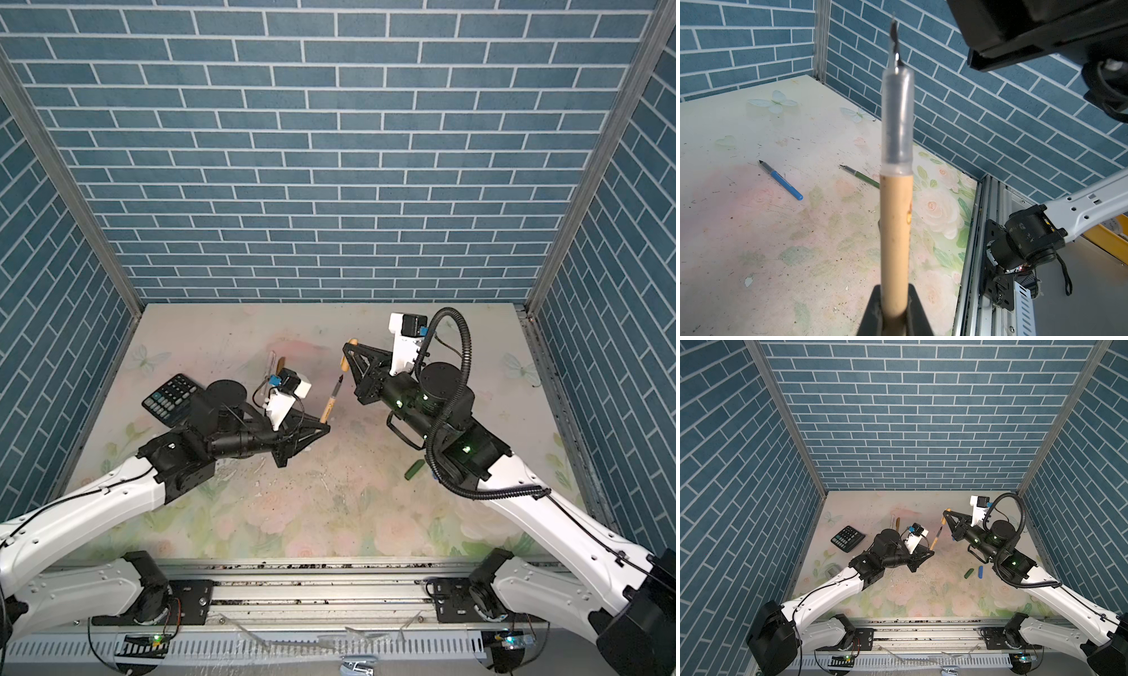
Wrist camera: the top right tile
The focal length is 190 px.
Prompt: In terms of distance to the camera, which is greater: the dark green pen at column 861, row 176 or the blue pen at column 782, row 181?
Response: the dark green pen

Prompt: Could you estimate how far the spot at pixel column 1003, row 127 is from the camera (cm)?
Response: 60.7 centimetres

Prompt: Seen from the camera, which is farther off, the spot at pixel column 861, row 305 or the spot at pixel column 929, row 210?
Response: the spot at pixel column 929, row 210

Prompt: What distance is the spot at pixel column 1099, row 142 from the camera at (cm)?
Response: 53.8 centimetres

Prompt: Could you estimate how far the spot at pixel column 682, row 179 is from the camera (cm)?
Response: 29.7 centimetres

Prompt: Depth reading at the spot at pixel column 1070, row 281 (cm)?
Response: 48.8 centimetres

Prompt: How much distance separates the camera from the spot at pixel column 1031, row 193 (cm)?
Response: 67.1 centimetres

